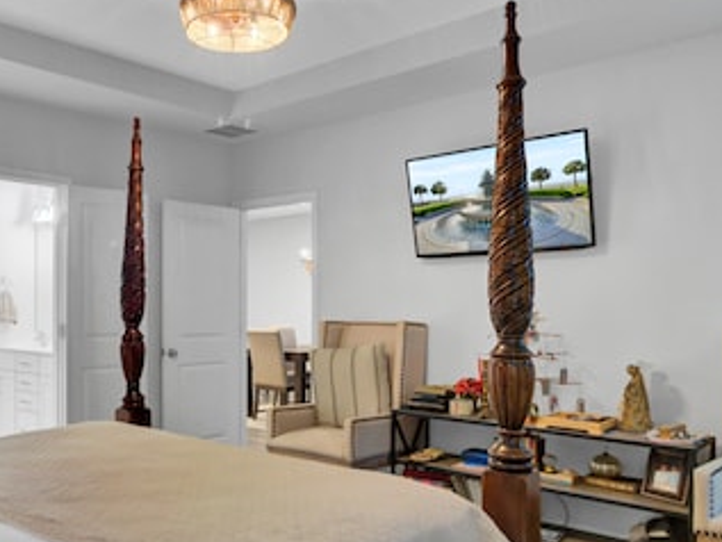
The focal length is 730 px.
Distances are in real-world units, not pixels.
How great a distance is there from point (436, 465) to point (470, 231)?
1.40 m

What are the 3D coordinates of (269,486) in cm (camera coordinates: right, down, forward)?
(-27, 63, 210)

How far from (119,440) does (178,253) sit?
2778mm

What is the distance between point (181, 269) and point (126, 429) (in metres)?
2.51

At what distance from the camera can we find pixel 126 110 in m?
4.71

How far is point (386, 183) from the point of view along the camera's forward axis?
502 centimetres

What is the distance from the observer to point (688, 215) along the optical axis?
3952 mm

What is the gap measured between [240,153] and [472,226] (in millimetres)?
2203

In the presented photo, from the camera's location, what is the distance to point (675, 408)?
155 inches

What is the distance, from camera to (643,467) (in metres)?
3.92

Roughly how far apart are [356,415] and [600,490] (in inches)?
57.7

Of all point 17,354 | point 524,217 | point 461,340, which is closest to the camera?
point 524,217

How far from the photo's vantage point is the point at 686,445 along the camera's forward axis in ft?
11.4

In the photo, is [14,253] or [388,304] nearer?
[388,304]

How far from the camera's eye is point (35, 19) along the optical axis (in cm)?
360

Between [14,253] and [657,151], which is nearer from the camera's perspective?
[657,151]

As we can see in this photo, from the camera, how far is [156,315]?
5224mm

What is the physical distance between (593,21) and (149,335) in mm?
3387

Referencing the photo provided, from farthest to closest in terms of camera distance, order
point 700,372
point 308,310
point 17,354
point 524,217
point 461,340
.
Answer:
1. point 308,310
2. point 17,354
3. point 461,340
4. point 700,372
5. point 524,217

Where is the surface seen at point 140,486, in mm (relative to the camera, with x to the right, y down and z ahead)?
(-637, 623, 2022)

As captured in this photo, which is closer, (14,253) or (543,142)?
(543,142)

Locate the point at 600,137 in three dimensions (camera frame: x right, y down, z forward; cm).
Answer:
(123, -70, 421)

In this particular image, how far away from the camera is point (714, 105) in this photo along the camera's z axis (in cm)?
391
